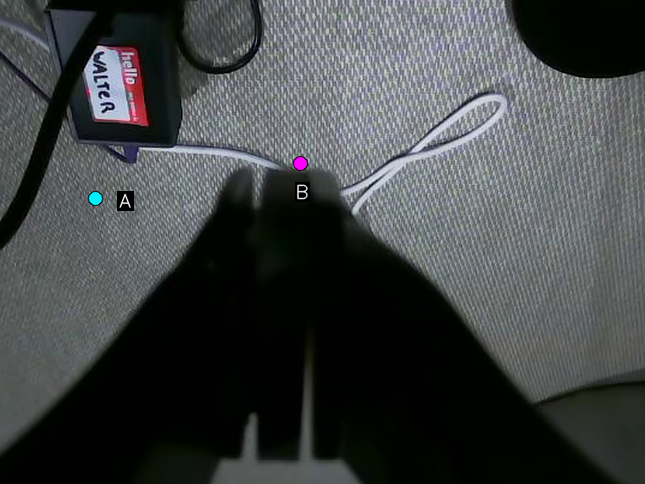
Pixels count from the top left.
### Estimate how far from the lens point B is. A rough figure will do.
About 72 cm.

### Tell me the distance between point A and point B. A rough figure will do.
About 24 cm.

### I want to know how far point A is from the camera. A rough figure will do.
About 74 cm.

